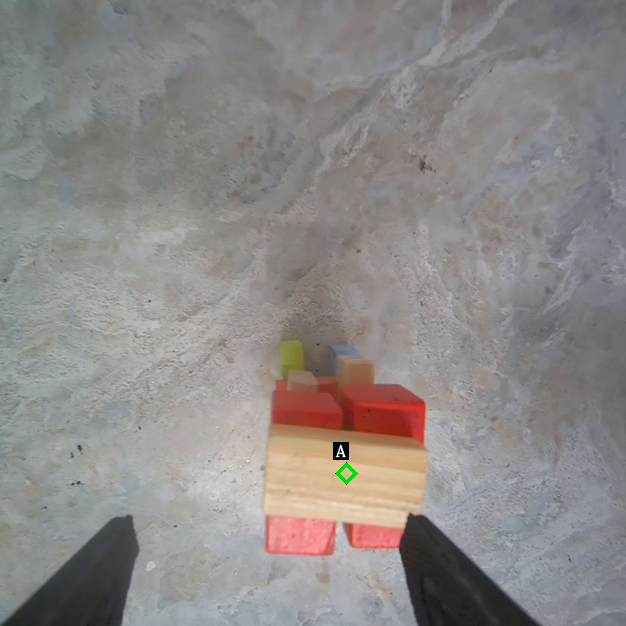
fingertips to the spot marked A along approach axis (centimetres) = 3.3
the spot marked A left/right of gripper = right
